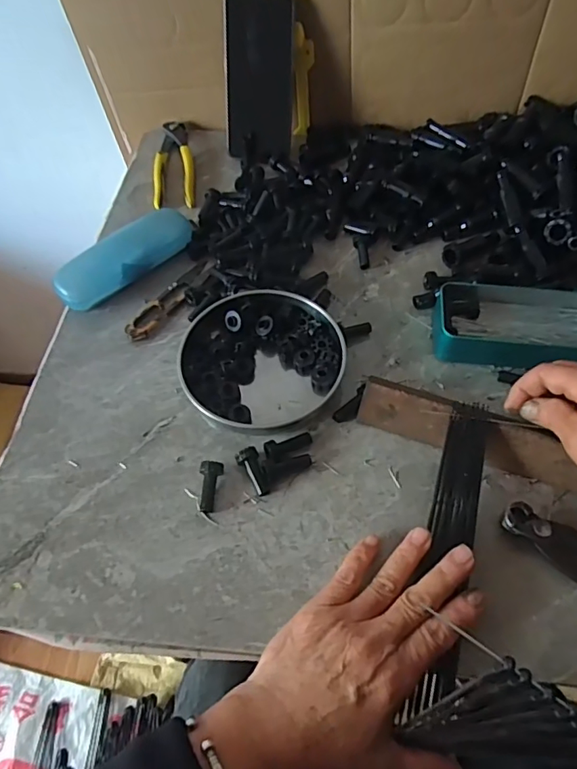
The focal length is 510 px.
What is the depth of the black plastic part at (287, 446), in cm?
40.4
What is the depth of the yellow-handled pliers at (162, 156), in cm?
61.9
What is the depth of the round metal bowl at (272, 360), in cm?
44.3
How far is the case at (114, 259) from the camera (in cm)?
50.8
